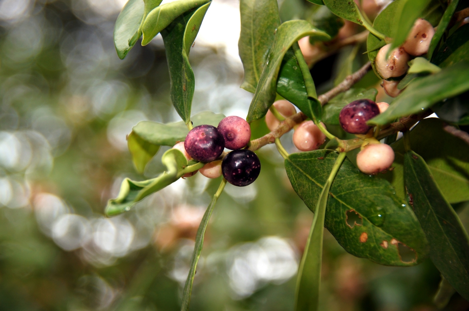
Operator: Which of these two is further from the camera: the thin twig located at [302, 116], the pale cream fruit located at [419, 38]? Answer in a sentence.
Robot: The thin twig is the farther one.
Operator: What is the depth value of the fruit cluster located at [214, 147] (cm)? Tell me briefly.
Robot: Roughly 10.2 cm.
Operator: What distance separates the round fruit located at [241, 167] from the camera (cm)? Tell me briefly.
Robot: 10.5 cm, roughly.
